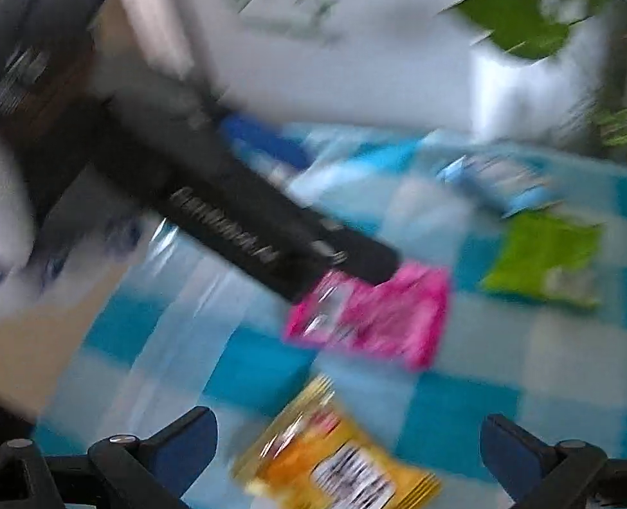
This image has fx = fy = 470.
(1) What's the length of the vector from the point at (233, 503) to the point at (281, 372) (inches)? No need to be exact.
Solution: 3 in
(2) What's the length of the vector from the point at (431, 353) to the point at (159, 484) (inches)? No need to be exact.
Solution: 8 in
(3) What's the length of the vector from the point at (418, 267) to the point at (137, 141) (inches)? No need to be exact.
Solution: 7 in
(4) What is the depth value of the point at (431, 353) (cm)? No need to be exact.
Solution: 24 cm
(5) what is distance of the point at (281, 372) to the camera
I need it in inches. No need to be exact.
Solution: 10 in
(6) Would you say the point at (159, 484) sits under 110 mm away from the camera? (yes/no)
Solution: Yes
